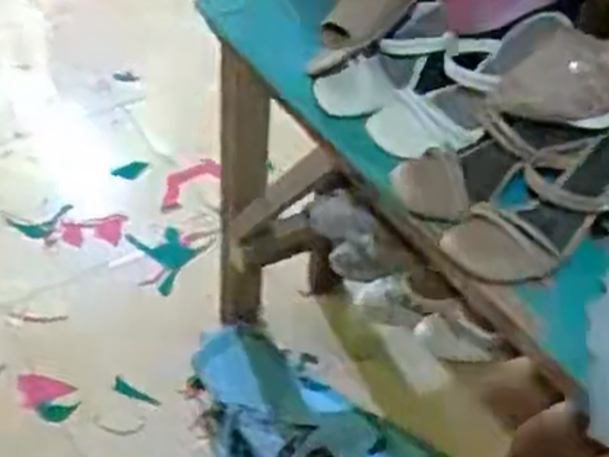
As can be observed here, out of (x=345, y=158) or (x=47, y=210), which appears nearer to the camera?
(x=345, y=158)

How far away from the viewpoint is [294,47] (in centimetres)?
99.7

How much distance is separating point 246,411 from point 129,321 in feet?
0.921

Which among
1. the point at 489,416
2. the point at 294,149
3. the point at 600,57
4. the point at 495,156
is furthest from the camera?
the point at 489,416

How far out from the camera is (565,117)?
841 millimetres

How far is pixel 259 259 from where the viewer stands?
54.25 inches

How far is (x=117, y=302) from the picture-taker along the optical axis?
156.1 centimetres

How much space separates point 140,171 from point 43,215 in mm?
213

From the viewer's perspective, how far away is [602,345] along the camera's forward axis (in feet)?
2.330

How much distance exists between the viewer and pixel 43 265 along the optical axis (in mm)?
1637

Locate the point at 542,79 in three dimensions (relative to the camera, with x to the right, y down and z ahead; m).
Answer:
(0.215, -0.134, 0.828)

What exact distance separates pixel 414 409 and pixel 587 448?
42.2 cm

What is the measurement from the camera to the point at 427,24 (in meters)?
0.949

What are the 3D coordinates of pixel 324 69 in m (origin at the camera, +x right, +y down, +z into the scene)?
(0.022, -0.168, 0.986)

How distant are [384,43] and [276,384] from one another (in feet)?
1.953

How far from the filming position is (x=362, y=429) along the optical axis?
1.348m

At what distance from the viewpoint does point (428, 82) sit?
0.953 metres

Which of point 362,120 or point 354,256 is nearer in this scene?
point 362,120

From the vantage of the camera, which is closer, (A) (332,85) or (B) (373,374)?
(A) (332,85)

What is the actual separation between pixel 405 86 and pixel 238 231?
407 mm

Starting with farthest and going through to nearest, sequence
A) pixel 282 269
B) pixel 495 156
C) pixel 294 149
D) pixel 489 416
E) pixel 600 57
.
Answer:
pixel 282 269 → pixel 489 416 → pixel 294 149 → pixel 495 156 → pixel 600 57

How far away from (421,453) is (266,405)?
0.753ft

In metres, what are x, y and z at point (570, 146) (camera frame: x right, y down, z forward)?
(0.245, -0.075, 0.846)
